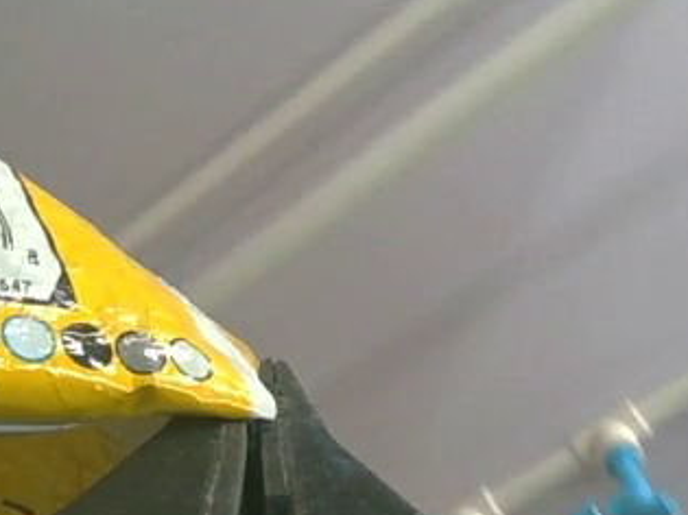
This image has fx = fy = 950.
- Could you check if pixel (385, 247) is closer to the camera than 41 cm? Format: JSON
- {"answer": false}
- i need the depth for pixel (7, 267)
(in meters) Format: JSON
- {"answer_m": 0.107}
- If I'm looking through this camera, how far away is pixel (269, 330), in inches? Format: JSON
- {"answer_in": 39.6}
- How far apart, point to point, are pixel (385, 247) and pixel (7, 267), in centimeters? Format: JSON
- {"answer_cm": 86.5}
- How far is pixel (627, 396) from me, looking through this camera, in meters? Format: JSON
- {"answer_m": 0.867}
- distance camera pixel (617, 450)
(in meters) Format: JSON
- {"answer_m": 0.815}
